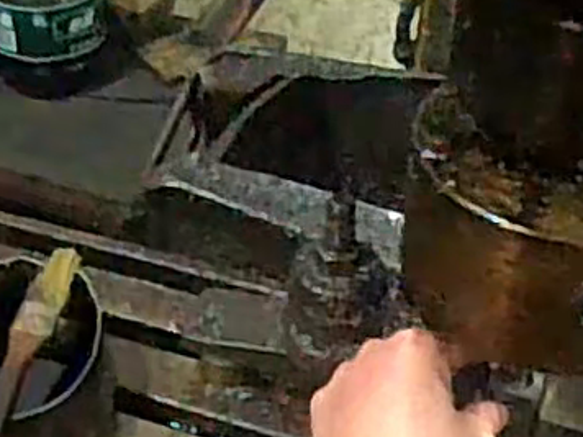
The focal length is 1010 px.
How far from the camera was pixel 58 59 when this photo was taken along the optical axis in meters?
1.507

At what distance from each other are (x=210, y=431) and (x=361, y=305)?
0.374 ft

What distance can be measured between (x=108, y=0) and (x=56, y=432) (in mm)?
1103

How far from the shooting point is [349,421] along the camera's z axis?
17.99 inches

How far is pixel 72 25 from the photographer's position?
1494 mm

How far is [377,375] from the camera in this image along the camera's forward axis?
1.511 ft

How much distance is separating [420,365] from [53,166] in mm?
1145

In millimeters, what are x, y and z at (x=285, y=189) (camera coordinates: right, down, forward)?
(-4, -19, 659)

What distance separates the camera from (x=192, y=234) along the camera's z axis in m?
0.731

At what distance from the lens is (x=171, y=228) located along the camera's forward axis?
2.407ft

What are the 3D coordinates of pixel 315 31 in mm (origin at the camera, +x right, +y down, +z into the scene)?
(41, -333, 1800)

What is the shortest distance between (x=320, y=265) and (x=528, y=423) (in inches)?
5.15

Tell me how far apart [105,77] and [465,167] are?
120.1cm

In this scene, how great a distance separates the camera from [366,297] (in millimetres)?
503

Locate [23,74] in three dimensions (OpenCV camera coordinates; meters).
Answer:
(-0.412, -0.222, 1.523)

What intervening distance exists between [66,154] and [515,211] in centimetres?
121.6

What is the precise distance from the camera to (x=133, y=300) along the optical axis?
61.8 cm

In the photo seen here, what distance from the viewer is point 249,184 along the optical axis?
2.206 feet
